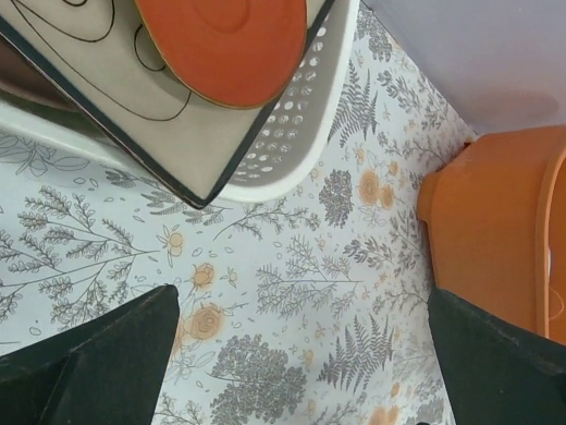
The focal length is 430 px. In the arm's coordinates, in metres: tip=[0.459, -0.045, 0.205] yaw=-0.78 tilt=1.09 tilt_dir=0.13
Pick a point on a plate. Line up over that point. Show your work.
Plate: at (229, 36)
Where the gripper would land: (82, 253)
Offset right in the picture ≈ 0.030 m
Offset up in the picture ≈ 0.113 m
Picture right, in the arm's axes = (cos(yaw), sin(yaw)) = (cos(-0.78), sin(-0.78)) = (0.711, -0.703)
Picture up, in the arm's axes = (-sin(yaw), cos(yaw)) = (0.703, 0.711)
Move = offset right × picture right + offset up × picture up = 0.030 × (0.711, -0.703) + 0.113 × (0.703, 0.711) = (0.101, 0.059) m
New position = tip + move = (0.459, -0.045) + (0.101, 0.059) = (0.560, 0.014) m
Distance to move = √(0.101² + 0.059²) = 0.117 m
Lined up to begin with (within 0.02 m)? 0.117 ≥ 0.02, so no
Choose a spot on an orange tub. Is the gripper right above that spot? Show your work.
Orange tub: at (506, 213)
Where the gripper would land: (82, 253)
Offset right in the picture ≈ 0.412 m
Offset up in the picture ≈ 0.021 m
Picture right, in the arm's axes = (cos(yaw), sin(yaw)) = (cos(-0.78), sin(-0.78)) = (0.711, -0.703)
Picture up, in the arm's axes = (-sin(yaw), cos(yaw)) = (0.703, 0.711)
Move = offset right × picture right + offset up × picture up = 0.412 × (0.711, -0.703) + 0.021 × (0.703, 0.711) = (0.308, -0.275) m
New position = tip + move = (0.459, -0.045) + (0.308, -0.275) = (0.767, -0.320) m
Distance to move = √(0.308² + (-0.275)²) = 0.413 m
Lined up (within 0.02 m)? 0.413 ≥ 0.02, so no
